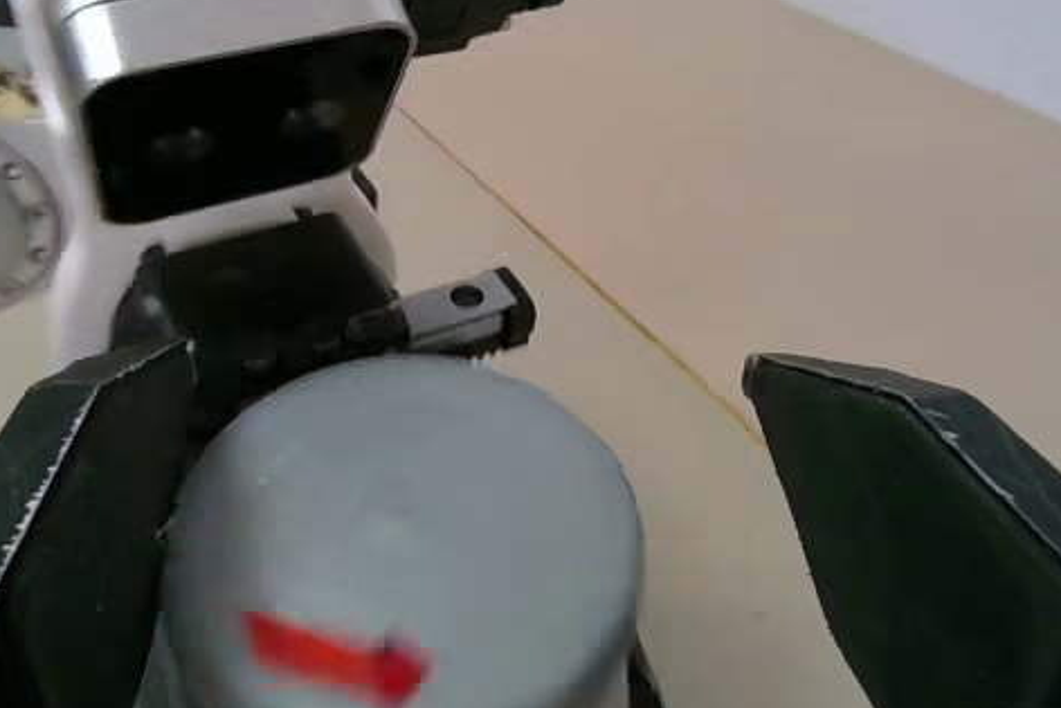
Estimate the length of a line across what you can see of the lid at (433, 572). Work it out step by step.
Actual size ≈ 4.6 cm
Edges: (168, 543), (641, 595)
Apparent size = √((641 − 168)² + (595 − 543)²) = 476 px
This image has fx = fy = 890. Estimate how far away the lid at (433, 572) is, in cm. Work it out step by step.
Distance from the camera = focal length × actual size ÷ apparent size = 890 × 4.6 ÷ 476 = 8.6 cm
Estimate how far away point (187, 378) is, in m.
0.09
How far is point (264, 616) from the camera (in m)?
0.08
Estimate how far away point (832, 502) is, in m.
0.08
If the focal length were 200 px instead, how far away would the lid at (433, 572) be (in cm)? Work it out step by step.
Distance from the camera = focal length × actual size ÷ apparent size = 200 × 4.6 ÷ 476 = 1.9 cm
